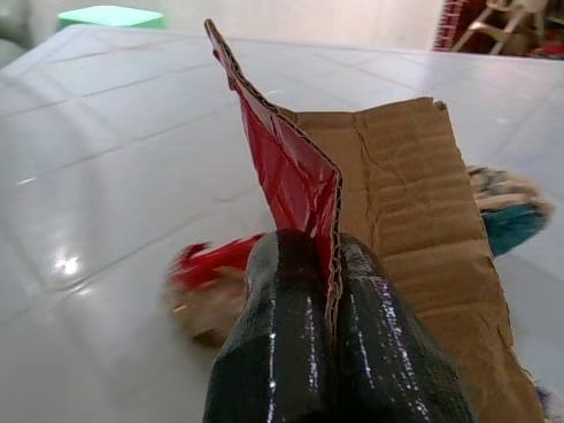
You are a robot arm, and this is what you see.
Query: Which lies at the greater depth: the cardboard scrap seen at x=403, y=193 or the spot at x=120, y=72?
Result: spot at x=120, y=72
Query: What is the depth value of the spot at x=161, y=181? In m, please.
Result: 0.320
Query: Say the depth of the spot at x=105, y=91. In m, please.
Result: 0.457
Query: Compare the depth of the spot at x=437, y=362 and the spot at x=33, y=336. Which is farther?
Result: spot at x=33, y=336
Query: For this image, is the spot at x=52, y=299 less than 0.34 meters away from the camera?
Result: Yes.
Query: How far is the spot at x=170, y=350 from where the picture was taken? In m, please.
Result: 0.194
